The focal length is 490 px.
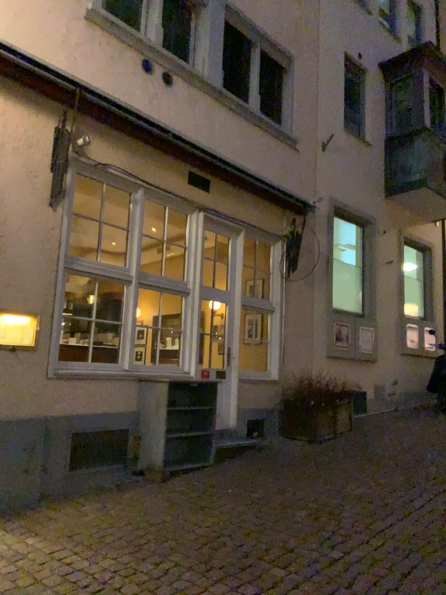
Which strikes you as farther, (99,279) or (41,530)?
(99,279)

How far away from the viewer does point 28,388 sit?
4.15 meters

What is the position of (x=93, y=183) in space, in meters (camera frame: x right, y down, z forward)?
(-1.29, -1.07, 4.93)

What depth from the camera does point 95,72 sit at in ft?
15.6

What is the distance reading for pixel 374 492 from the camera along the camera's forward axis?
4152 millimetres

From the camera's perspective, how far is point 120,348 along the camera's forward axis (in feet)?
16.0

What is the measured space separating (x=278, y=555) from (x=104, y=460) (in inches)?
84.2

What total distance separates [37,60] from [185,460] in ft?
12.8

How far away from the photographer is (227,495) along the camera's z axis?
13.6ft

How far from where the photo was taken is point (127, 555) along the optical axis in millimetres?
3055

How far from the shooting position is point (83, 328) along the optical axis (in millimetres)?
4691

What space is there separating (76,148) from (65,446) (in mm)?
2707

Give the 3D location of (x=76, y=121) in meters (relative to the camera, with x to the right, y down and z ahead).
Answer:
(-1.36, -1.59, 4.64)

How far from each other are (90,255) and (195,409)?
6.03 feet

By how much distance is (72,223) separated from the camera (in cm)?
474

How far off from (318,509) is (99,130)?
390cm

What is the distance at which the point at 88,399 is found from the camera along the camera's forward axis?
15.1ft

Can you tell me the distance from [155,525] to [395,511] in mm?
1785

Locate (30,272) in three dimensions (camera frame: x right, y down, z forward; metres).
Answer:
(-1.64, -0.16, 4.23)
